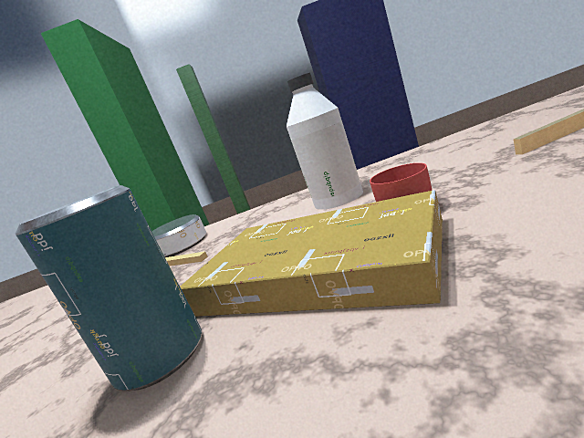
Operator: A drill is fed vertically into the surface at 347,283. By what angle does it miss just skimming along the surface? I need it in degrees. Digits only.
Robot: 0
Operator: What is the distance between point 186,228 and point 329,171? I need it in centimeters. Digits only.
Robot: 22.0
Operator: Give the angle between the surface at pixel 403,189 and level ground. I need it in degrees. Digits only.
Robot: 89
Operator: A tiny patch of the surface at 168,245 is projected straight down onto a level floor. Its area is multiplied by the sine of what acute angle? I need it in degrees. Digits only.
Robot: 0
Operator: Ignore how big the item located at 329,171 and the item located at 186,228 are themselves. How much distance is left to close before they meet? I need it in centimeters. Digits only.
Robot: 17.4
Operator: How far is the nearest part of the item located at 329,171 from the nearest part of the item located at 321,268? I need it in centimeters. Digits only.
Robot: 9.4
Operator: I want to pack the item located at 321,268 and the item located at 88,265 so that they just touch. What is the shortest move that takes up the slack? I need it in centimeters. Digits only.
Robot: 1.3
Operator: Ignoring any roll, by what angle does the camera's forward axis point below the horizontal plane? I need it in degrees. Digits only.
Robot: 16
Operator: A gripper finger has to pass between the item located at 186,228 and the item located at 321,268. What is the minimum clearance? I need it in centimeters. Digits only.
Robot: 14.5
